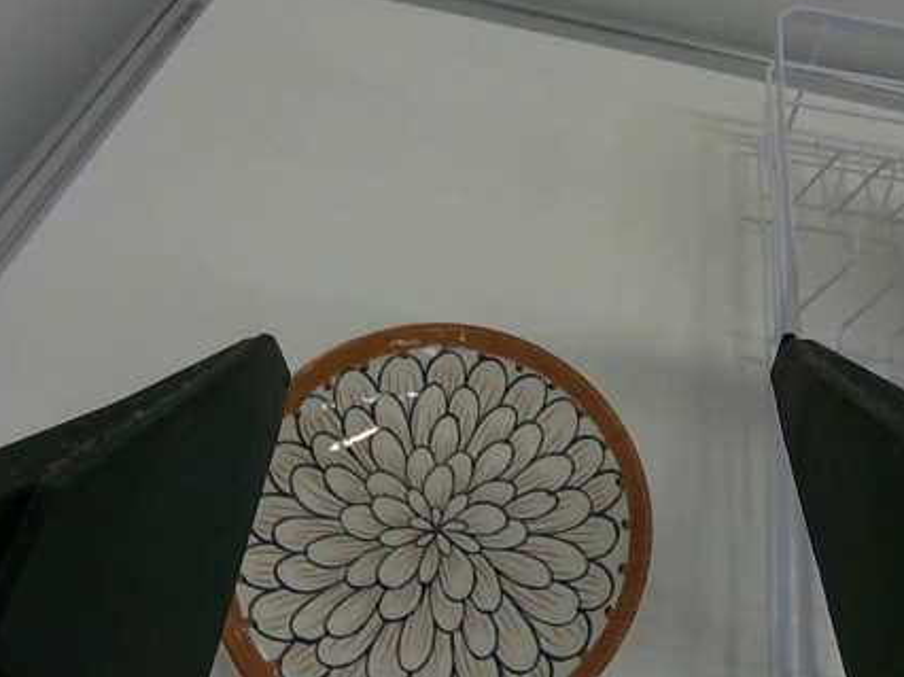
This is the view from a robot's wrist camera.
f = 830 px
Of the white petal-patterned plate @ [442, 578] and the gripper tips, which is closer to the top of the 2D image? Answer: the gripper tips
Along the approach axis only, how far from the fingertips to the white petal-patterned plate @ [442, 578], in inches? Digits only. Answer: 2.2
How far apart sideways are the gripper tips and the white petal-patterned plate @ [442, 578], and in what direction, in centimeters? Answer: left: 5.0
